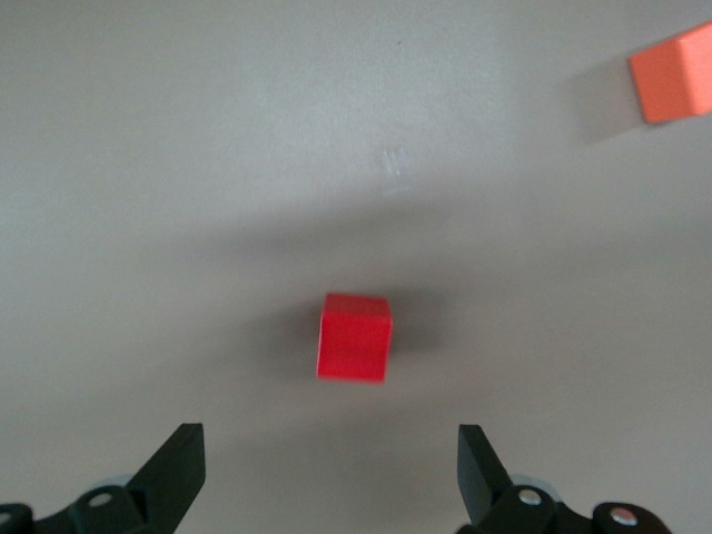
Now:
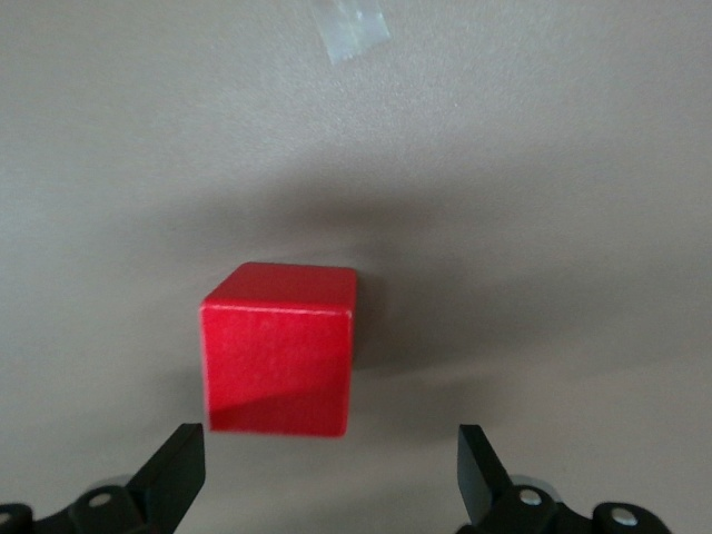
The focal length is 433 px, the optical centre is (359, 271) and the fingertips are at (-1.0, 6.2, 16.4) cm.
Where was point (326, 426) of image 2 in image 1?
[375, 377]
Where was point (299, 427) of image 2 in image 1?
[362, 377]
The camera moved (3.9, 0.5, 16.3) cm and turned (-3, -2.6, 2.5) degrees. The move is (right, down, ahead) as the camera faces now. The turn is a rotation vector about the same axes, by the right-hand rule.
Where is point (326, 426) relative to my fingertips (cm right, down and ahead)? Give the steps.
Match in image 1: (375, 377)
Lens distortion: small
Corrected for the turn = (375, 377) rotated by (3, 2.6, -2.5) degrees = (399, 352)
Shift in y = 352 - 426 = -74 px
Pixels from centre = 352 - 271 = 81 px
Depth = (focal length * move down - pixels from centre * move ahead) / shift = (433 * 0.5 - 81 * 16.3) / (-74) = (216.5 - 1320.3) / (-74) = -1103.8 / (-74) = 14.9 cm
Right of the camera = (x - centre x) * depth / focal length = (326 - 359) * 14.9 / 433 = -1.1 cm
Down from the camera = (y - centre y) * depth / focal length = (426 - 271) * 14.9 / 433 = 5.3 cm
Offset = (right, down, depth) - fingertips = (-1.1, 5.3, 14.9) - (-1.0, 6.2, 16.4) = (-0.1, -0.9, -1.5) cm
Between the fingers? yes
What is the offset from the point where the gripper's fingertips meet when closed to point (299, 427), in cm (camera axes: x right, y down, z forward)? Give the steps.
Match in image 1: (362, 377)
Lens distortion: small
Corrected for the turn = (362, 377) rotated by (3, 2.6, -2.5) degrees = (386, 353)
Shift in x = 386 - 299 = 87 px
Pixels from centre = 386 - 359 = 27 px
Depth = (focal length * move right - pixels from centre * move ahead) / shift = (433 * 3.9 - 27 * 16.3) / 87 = (1688.7 - 440.1) / 87 = 1248.6 / 87 = 14.4 cm
Right of the camera = (x - centre x) * depth / focal length = (299 - 359) * 14.4 / 433 = -2.0 cm
Down from the camera = (y - centre y) * depth / focal length = (427 - 271) * 14.4 / 433 = 5.2 cm
Offset = (right, down, depth) - fingertips = (-2.0, 5.2, 14.4) - (-1.0, 6.2, 16.4) = (-1.0, -1.0, -2.0) cm
Between the fingers? maybe
